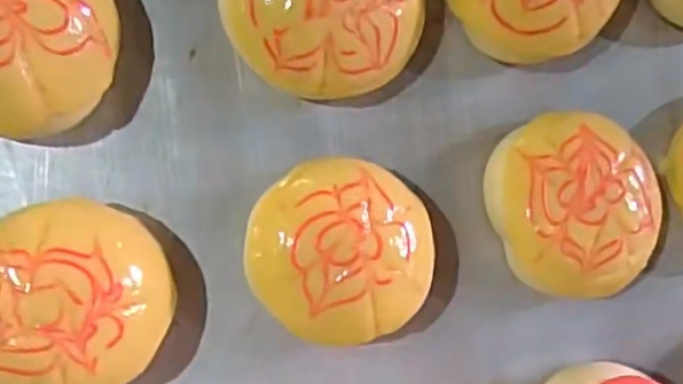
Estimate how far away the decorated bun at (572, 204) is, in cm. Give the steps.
Edges: (572, 111), (572, 298)
Actual span ≈ 10.2 cm
Apparent span = 298 − 111 = 187 px
Focal length ≈ 700 px
Distance = focal length × actual span / apparent span = 700 × 10.2 / 187 = 38.2 cm
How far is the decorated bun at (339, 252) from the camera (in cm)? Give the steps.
Edges: (243, 251), (434, 251)
Actual span ≈ 9.9 cm
Apparent span = 434 − 243 = 191 px
Distance = focal length × actual span / apparent span = 700 × 9.9 / 191 = 36.3 cm
